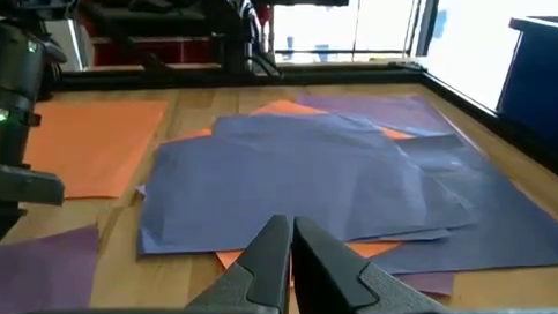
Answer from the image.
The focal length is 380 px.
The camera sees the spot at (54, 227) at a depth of 33.7 centimeters.
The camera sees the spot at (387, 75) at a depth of 77.9 centimeters.
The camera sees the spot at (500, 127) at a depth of 55.9 centimeters.
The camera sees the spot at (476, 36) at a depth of 378.6 centimeters.
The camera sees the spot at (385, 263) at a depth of 31.0 centimeters.
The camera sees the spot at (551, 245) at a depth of 33.9 centimeters.
